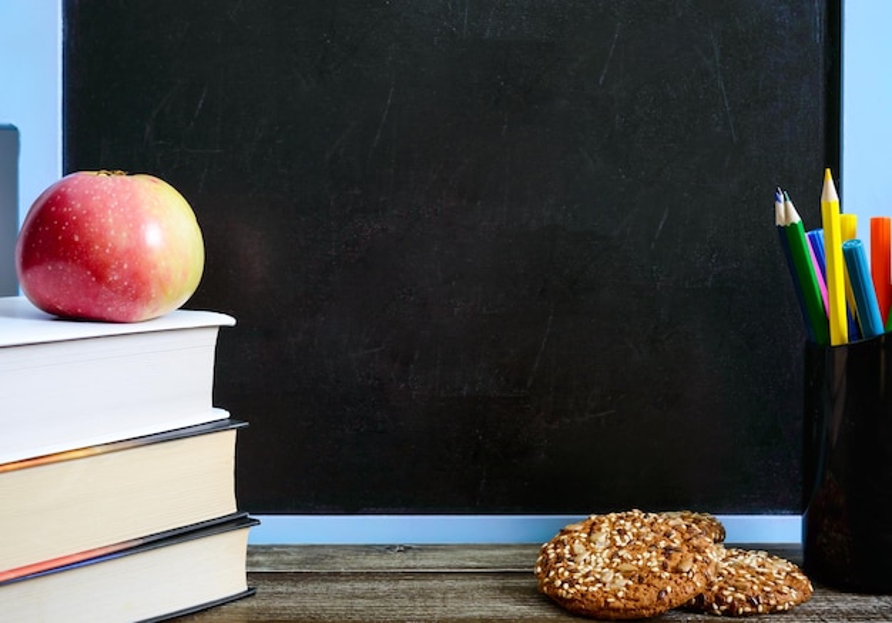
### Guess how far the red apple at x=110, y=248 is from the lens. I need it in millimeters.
About 579 mm.

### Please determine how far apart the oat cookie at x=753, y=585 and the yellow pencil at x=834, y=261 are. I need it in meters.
Close to 0.142 m.

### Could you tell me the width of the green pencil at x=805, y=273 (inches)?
Somewhere near 0.3 in.

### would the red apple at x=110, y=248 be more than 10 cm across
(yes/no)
no

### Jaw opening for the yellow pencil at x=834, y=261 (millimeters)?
Around 7 mm across.

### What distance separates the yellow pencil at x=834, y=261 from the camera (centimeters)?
60.9 cm.

